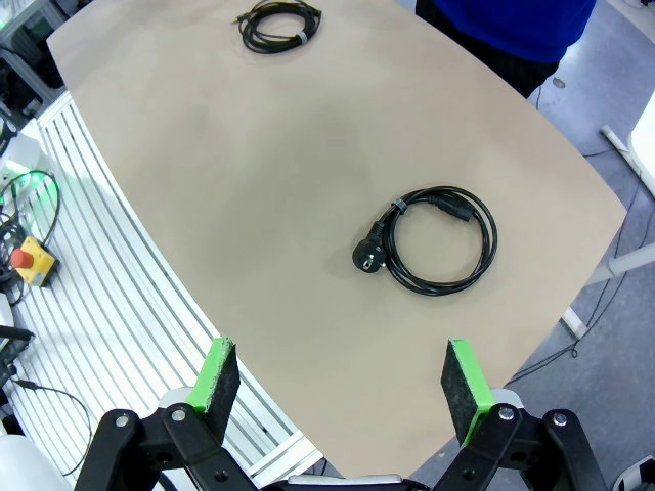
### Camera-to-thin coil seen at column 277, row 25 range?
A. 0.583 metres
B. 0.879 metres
A. 0.583 metres

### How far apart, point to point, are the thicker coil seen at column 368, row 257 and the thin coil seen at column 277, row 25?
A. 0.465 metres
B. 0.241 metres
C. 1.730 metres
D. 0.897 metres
A. 0.465 metres

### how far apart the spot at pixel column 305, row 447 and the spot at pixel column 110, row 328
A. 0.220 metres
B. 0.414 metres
B. 0.414 metres

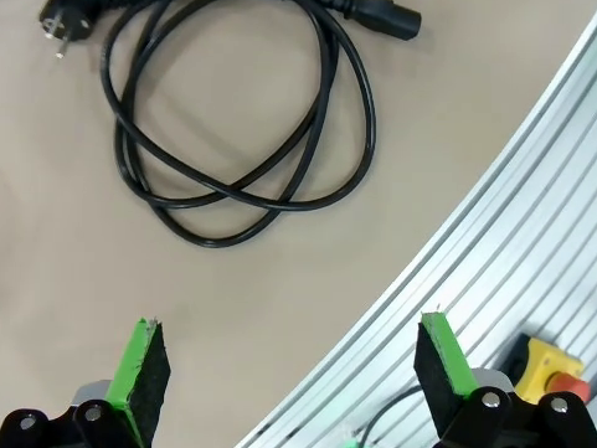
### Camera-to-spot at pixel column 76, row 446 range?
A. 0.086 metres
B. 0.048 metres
A. 0.086 metres

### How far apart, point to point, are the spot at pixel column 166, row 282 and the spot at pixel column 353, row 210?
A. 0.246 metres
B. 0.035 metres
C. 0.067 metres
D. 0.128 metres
D. 0.128 metres

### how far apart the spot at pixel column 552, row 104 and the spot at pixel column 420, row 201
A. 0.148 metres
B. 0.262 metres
B. 0.262 metres

